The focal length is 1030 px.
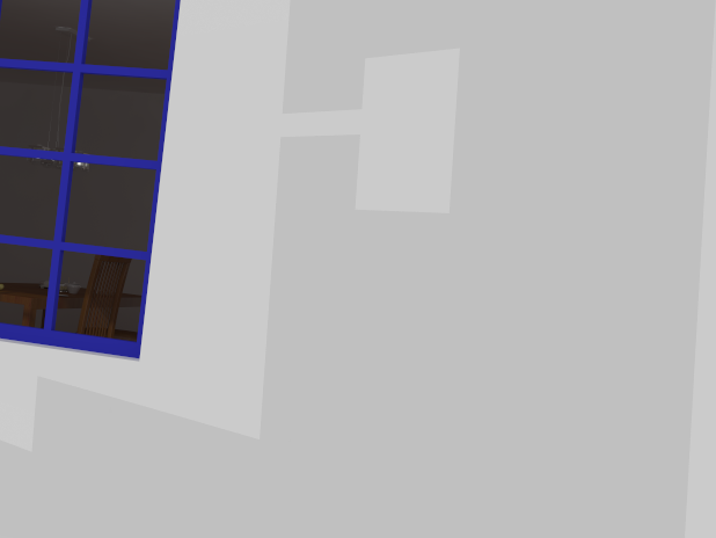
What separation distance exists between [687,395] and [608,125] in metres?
0.89

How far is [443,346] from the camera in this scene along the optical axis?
3436 mm

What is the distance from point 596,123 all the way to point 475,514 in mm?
1334

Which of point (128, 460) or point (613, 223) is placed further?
point (128, 460)

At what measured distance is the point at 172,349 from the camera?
3.65m

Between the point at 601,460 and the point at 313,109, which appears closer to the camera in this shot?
the point at 601,460

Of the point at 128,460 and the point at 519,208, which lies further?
the point at 128,460

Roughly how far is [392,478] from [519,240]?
0.90m

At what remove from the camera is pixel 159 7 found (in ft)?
19.4

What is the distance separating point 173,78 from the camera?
3669mm

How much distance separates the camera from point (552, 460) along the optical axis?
3348mm

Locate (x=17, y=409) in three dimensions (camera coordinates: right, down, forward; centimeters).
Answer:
(-126, 52, 377)

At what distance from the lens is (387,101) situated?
350cm

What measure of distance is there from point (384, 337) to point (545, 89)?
977 millimetres

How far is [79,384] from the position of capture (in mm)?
3722

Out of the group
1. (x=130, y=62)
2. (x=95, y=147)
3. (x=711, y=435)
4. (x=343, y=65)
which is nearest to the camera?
(x=711, y=435)

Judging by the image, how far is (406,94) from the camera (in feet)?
11.4

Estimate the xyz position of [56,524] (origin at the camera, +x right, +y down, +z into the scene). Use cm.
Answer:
(-111, 94, 373)

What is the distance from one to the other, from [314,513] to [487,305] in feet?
3.03

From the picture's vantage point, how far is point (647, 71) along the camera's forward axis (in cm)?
331

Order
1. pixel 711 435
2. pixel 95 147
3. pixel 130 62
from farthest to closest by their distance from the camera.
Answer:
1. pixel 95 147
2. pixel 130 62
3. pixel 711 435

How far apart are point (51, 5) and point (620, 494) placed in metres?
4.55

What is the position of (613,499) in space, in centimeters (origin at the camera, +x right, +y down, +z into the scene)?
(81, 73, 330)
